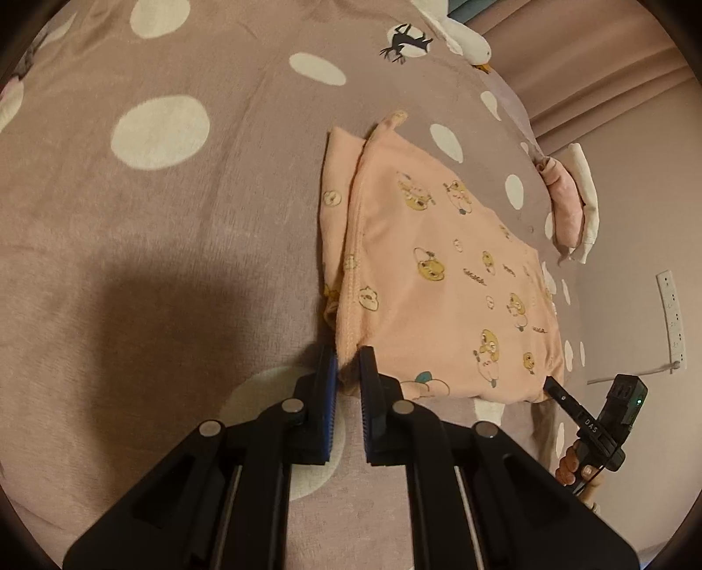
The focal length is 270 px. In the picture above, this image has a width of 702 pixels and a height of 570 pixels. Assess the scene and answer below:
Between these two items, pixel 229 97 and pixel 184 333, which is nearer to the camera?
pixel 184 333

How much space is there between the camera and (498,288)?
23.9 centimetres

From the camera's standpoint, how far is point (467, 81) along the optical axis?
31.6 centimetres

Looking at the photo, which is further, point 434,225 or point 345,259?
point 434,225

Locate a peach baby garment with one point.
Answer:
(438, 272)

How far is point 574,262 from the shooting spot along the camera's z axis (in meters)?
0.632

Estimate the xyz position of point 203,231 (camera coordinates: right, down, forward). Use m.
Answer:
(-0.072, -0.027, 0.115)

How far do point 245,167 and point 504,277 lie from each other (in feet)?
0.867

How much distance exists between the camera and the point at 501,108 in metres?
0.394

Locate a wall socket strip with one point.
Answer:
(671, 316)

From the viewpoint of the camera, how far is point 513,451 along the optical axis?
52 millimetres

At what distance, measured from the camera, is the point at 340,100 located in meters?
0.212

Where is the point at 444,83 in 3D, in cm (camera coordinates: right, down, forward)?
(13.7, -30.3, 29.7)

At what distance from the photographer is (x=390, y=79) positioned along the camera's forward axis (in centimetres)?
26.6

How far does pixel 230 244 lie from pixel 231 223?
0.012 metres

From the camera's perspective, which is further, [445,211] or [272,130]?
[445,211]

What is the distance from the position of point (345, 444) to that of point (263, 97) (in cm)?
23.8

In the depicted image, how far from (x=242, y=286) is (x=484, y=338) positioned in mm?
170

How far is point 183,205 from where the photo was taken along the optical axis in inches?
4.40

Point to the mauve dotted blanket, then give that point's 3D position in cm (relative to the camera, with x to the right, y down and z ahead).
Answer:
(153, 219), at (-9.5, -3.3, 10.1)
